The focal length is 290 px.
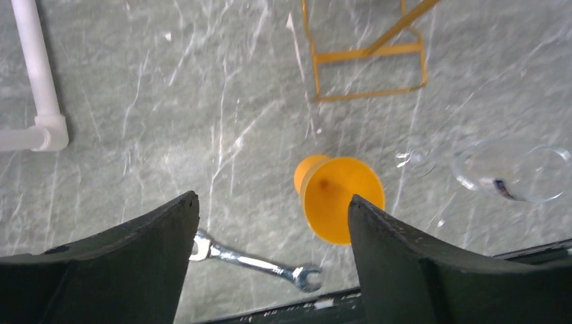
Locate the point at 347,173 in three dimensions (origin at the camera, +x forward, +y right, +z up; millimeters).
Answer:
(301, 64, -10)

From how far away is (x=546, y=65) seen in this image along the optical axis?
44.8cm

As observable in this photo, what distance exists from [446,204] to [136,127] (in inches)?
19.33

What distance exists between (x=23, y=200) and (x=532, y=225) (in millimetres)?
796

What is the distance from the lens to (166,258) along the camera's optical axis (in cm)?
10.7

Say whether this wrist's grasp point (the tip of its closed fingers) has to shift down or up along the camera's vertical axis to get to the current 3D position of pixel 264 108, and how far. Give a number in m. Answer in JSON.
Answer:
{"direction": "up", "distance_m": 0.100}

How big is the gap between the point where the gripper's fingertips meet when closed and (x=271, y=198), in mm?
300

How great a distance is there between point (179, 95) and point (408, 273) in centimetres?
41.8

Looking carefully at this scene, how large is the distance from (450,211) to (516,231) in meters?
0.12

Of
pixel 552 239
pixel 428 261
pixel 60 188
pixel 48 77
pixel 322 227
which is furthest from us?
pixel 552 239

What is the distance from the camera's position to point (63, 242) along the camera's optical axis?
43.8 cm

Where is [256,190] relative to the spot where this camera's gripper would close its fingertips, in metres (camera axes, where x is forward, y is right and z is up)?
(0.295, -0.037, -0.022)

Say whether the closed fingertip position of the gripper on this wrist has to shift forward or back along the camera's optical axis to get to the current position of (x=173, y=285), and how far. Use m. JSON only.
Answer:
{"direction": "back", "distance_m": 0.036}

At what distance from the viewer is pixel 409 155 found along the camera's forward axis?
450mm

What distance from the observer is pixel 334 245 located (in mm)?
458

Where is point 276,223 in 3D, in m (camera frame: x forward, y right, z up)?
(0.450, -0.014, -0.091)

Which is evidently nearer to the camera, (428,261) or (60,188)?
(428,261)

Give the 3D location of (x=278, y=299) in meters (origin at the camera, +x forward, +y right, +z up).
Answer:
(0.462, -0.010, -0.215)

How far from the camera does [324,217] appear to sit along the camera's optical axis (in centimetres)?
31.0

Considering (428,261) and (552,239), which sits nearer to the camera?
(428,261)

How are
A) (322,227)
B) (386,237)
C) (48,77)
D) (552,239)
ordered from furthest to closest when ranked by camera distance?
1. (552,239)
2. (48,77)
3. (322,227)
4. (386,237)

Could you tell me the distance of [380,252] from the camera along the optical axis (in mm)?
97

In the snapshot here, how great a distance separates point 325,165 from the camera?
0.28 meters

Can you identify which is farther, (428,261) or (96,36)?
(96,36)

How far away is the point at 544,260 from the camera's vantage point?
47.1cm

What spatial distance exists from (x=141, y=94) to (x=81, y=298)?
0.42m

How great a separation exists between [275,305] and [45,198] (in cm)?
38.6
